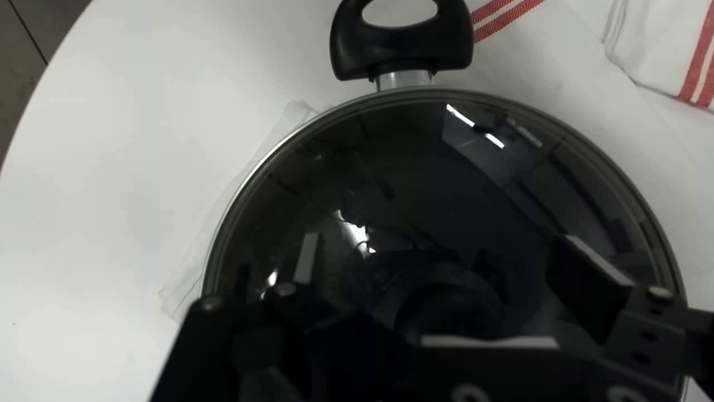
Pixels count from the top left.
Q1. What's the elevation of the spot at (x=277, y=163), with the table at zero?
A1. 0.106 meters

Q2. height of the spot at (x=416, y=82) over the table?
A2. 0.102 meters

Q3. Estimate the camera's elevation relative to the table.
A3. 0.328 meters

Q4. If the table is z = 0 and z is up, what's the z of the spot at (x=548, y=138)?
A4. 0.112 meters

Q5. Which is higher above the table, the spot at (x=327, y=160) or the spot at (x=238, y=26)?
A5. the spot at (x=327, y=160)

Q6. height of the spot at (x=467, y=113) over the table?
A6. 0.108 meters

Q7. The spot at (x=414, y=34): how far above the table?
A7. 0.110 meters

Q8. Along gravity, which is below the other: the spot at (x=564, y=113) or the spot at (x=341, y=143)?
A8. the spot at (x=564, y=113)

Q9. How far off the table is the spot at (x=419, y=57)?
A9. 0.108 meters

